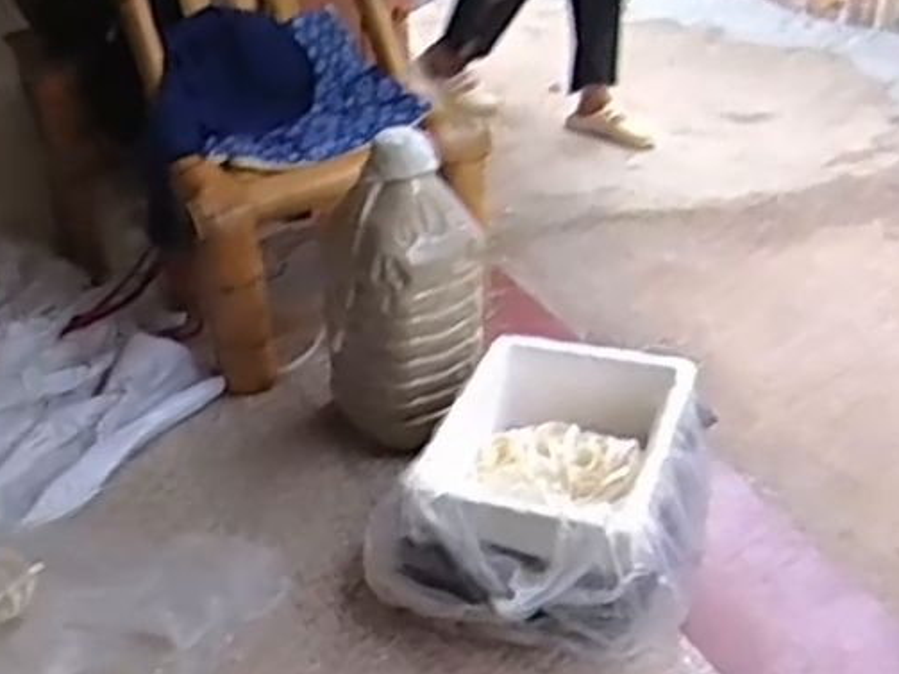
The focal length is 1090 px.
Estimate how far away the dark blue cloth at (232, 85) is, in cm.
164.5
